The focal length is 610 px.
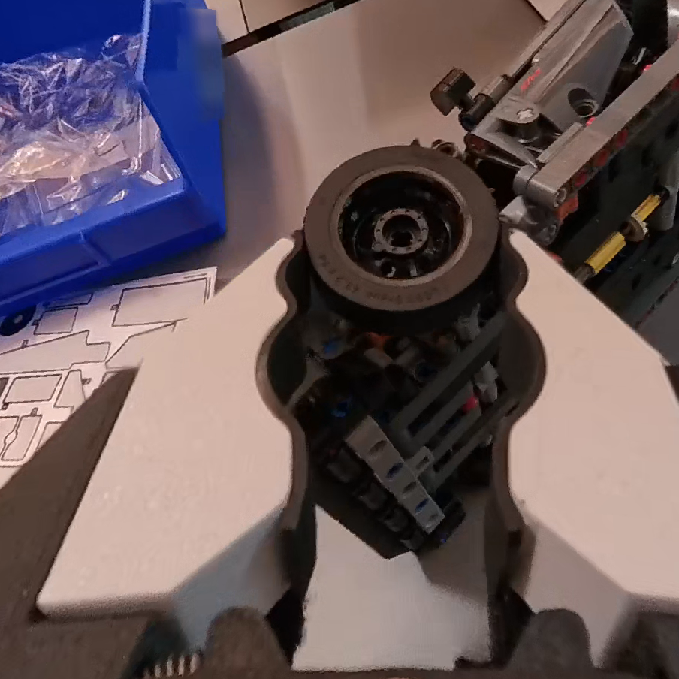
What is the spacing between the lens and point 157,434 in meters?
0.084

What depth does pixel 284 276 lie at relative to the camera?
0.116 metres

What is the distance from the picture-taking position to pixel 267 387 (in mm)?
91

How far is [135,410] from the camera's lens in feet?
0.292

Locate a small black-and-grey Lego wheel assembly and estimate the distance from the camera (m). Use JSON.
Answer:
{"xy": [400, 352], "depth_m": 0.149}

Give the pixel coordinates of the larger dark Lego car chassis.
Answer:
(665, 110)

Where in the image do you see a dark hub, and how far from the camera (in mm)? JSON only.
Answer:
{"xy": [400, 231], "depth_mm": 135}

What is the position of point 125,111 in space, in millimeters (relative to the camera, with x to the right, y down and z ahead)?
(-149, -162, 435)

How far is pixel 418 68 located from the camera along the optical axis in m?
0.377

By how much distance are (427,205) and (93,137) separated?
36.3 cm

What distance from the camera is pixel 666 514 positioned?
6.8 cm

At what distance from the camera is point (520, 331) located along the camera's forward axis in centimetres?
9.8

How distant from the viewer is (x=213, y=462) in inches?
3.16

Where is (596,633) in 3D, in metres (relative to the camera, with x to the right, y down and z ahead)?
(0.028, 0.031, 0.064)
